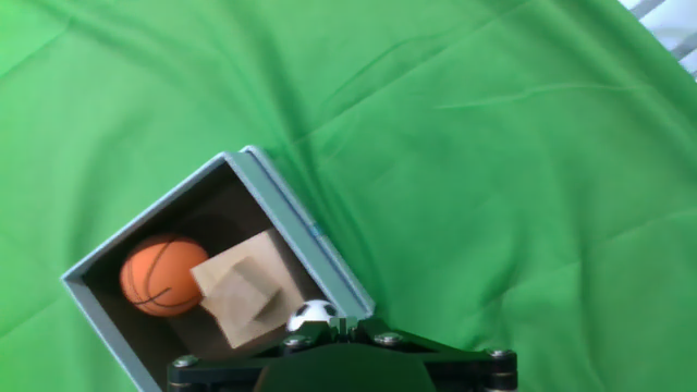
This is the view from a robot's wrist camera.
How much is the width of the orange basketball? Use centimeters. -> 4.9cm
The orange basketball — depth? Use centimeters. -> 33.3cm
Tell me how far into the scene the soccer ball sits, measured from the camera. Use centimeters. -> 29.6cm
